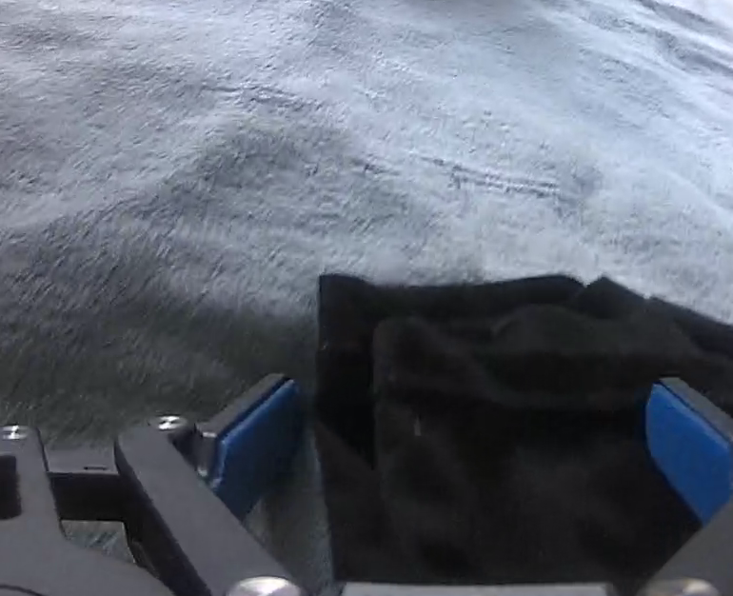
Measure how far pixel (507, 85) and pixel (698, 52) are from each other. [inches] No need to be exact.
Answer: 11 inches
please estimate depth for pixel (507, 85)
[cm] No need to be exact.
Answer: 33 centimetres
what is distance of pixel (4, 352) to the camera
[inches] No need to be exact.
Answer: 5 inches
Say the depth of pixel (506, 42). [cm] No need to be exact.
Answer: 37 centimetres
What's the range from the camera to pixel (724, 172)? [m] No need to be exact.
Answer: 0.35 metres
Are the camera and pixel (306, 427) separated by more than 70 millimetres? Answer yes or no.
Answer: yes
